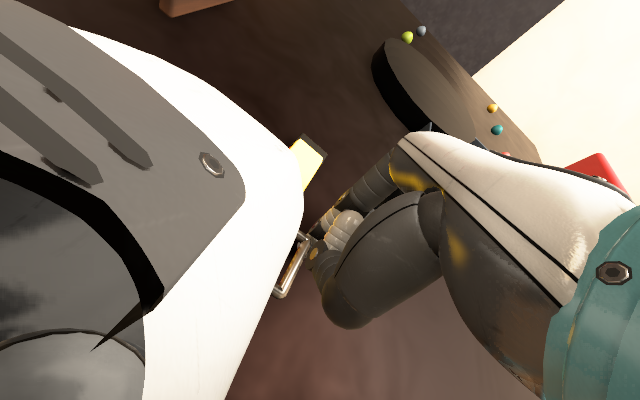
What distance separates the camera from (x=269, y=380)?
0.135 meters

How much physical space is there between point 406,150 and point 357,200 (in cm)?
4.1

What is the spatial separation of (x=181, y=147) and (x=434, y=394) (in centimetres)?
23.1

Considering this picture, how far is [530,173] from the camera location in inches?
2.54

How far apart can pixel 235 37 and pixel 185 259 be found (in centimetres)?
28.2

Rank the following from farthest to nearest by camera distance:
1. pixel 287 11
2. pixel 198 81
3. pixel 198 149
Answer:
pixel 287 11 > pixel 198 81 > pixel 198 149

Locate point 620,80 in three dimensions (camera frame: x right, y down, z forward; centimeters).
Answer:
(169.3, -67.3, 153.9)

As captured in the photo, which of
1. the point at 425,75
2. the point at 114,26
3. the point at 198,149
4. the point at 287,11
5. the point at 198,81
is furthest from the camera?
the point at 425,75

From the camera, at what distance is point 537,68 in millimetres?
1626

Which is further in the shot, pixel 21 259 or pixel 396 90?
pixel 396 90

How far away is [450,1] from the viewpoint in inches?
58.93

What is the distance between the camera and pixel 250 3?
11.40 inches

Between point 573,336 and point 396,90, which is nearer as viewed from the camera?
point 573,336

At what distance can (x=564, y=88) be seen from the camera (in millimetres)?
1646

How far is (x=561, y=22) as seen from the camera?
1464mm

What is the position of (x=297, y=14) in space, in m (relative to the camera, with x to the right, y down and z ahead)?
(-0.028, -0.231, 0.340)

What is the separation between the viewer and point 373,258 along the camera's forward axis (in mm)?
87

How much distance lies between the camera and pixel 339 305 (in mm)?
98

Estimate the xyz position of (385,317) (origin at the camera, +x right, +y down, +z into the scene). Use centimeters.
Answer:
(4.7, 8.4, 19.4)

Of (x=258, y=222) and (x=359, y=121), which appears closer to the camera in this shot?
(x=258, y=222)

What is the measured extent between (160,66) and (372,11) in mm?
608

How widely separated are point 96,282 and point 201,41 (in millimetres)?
234

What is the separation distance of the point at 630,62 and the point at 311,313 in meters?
2.286
